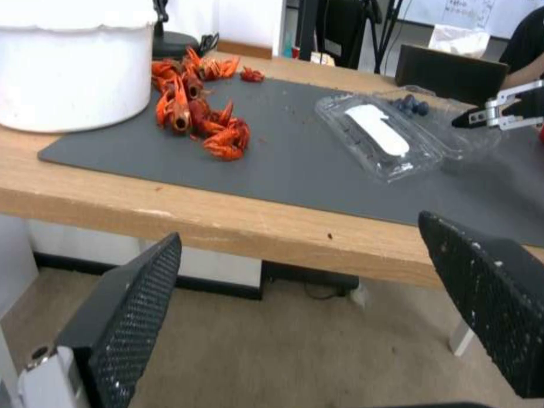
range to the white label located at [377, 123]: 40.8 cm
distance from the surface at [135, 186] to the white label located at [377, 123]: 31.9 cm
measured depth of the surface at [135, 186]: 27.5 cm
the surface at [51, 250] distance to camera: 117.0 cm
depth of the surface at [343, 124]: 41.8 cm
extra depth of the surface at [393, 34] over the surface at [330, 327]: 136.7 cm
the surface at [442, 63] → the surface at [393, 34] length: 211.9 cm
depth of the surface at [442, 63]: 68.1 cm
